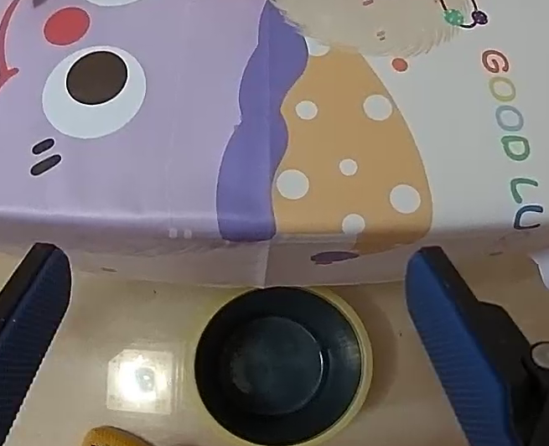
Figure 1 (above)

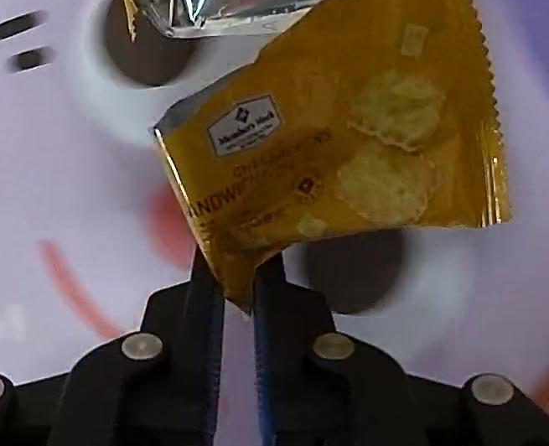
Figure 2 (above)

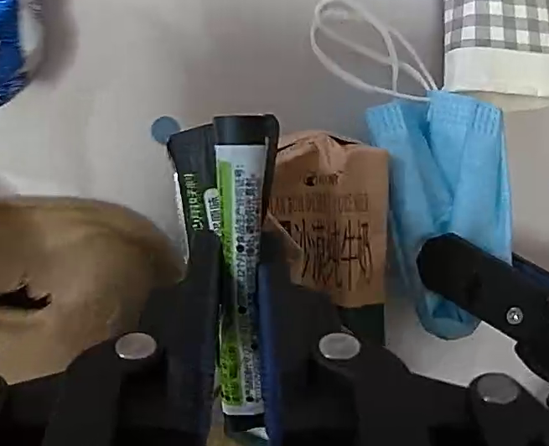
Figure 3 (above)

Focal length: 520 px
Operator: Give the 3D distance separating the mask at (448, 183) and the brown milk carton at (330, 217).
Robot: about 4.5 cm
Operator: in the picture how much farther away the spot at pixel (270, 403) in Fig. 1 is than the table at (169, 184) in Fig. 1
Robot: about 57.6 cm
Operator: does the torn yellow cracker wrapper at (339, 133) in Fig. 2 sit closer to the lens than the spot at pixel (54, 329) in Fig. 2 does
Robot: yes
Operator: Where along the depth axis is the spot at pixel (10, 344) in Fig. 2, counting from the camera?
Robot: about 14.5 cm
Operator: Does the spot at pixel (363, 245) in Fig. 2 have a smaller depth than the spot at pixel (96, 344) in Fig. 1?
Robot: yes
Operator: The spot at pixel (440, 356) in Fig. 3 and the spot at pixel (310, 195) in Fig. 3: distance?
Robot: about 11.1 cm
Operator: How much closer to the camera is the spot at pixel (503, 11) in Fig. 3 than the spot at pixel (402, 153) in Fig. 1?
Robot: 10.1 cm
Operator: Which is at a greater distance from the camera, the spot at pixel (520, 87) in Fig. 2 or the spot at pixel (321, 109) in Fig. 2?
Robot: the spot at pixel (520, 87) in Fig. 2
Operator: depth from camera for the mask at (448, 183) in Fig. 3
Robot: about 16.9 cm
